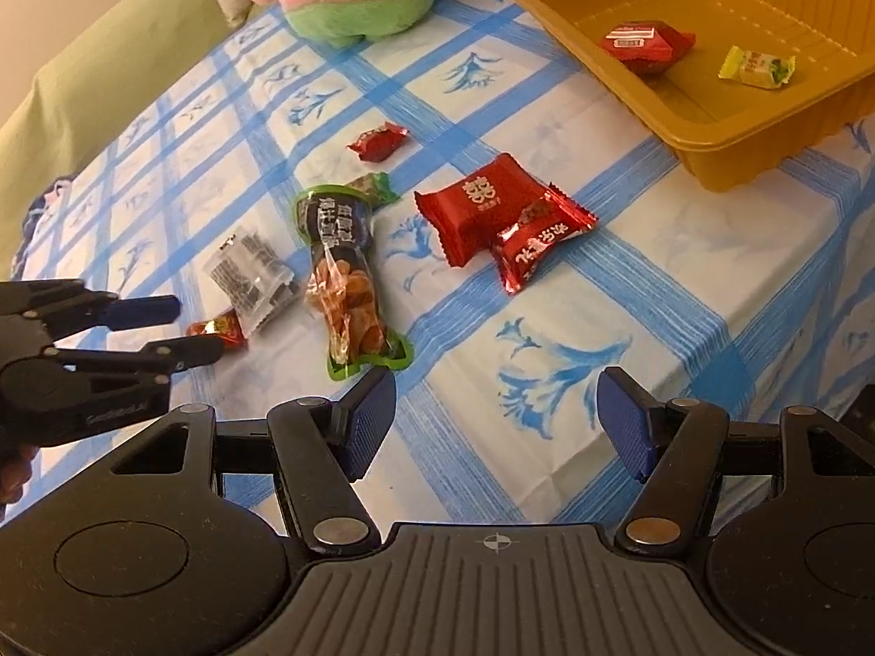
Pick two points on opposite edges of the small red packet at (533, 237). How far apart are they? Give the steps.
True size ≈ 4.9 cm
Endpoints: (498, 269), (575, 202)
Size in the image = √((575 - 498)² + (269 - 202)²) = 102 px
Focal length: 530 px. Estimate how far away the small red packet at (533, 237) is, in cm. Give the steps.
Distance = focal length · true size / size in the image = 530 · 4.9 / 102 = 25.5 cm
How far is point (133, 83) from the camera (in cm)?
122.0
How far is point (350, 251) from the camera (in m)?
0.270
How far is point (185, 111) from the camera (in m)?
0.605
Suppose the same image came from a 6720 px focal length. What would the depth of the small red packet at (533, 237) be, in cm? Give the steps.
Distance = focal length · true size / size in the image = 6720 · 4.9 / 102 = 322.8 cm
